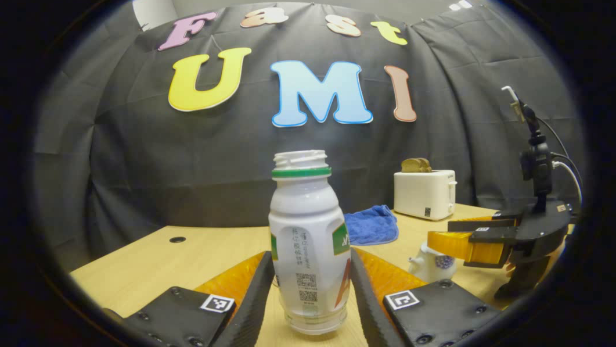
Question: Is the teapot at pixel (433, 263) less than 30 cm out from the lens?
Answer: Yep.

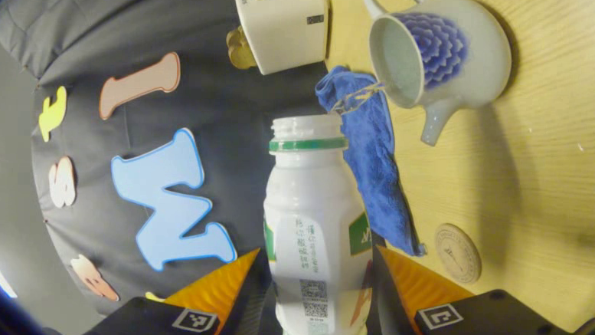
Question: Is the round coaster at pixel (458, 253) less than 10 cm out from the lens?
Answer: Nope.

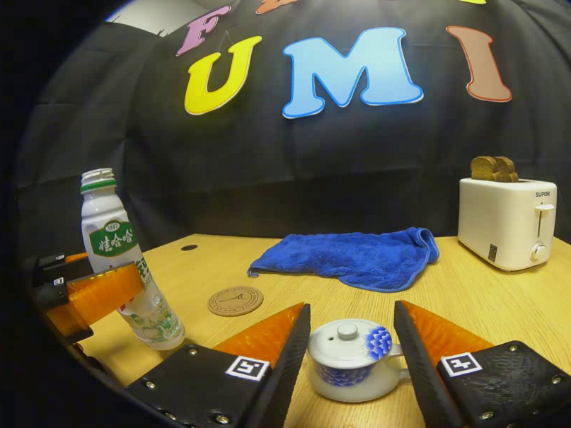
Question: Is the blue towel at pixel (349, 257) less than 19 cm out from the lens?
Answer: Nope.

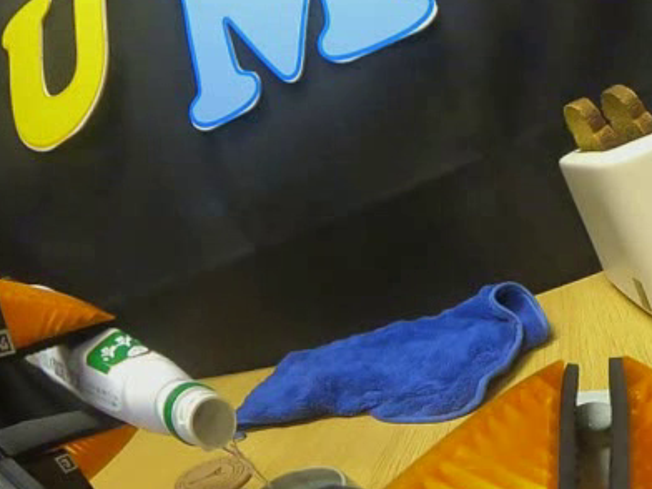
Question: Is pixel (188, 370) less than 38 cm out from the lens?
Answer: Nope.

